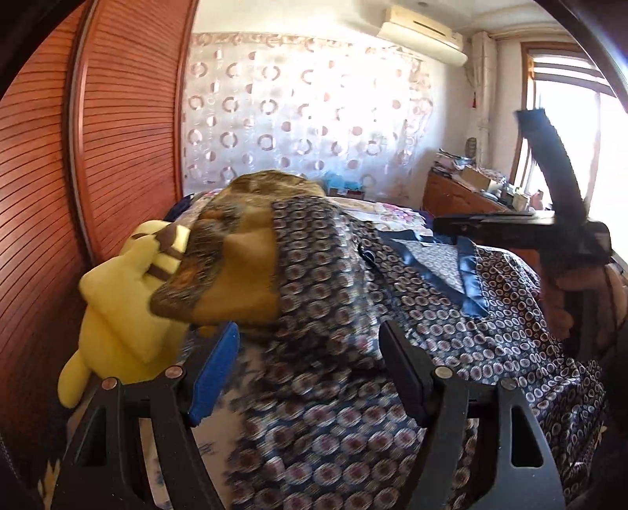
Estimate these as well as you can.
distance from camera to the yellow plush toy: 27.0 centimetres
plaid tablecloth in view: No
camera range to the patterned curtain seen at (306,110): 167.1 centimetres
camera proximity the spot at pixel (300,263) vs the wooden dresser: The spot at pixel (300,263)
